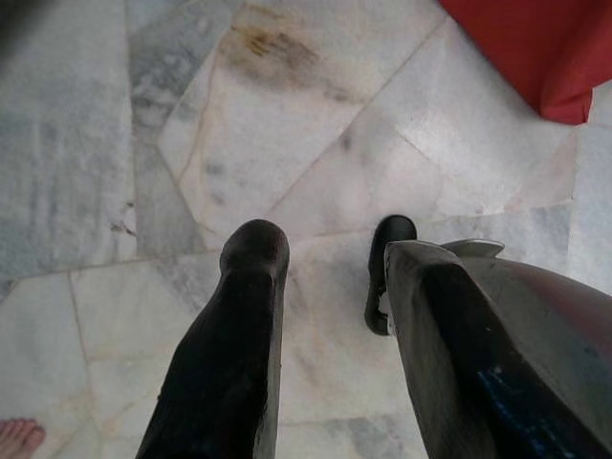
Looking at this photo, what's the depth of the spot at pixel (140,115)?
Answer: roughly 63.0 cm
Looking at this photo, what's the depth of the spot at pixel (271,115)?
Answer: roughly 61.6 cm
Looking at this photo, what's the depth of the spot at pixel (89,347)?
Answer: roughly 65.6 cm
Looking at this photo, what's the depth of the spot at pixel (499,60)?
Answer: roughly 56.5 cm
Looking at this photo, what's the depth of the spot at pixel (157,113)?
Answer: roughly 62.7 cm
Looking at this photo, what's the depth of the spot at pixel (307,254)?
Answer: roughly 62.4 cm
